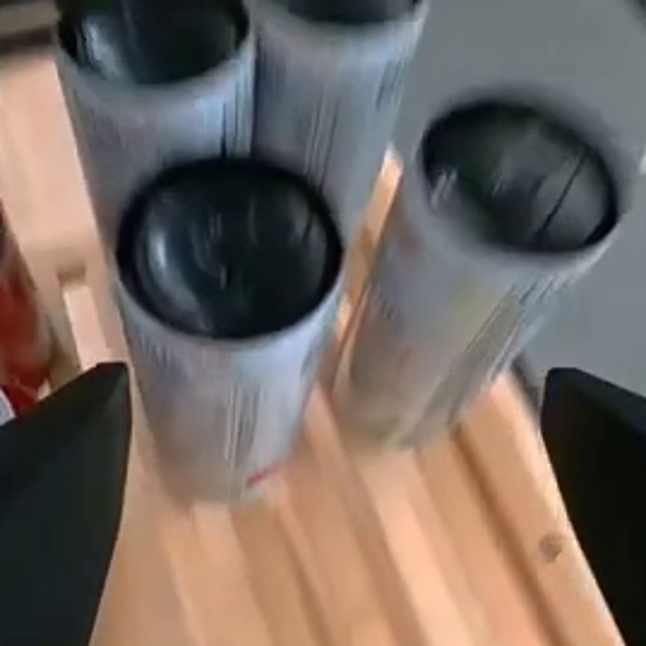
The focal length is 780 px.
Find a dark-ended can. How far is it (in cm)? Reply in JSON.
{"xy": [229, 250], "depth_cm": 18.1}
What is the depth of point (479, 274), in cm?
19.3
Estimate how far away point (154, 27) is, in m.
0.22
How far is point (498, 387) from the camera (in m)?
0.34
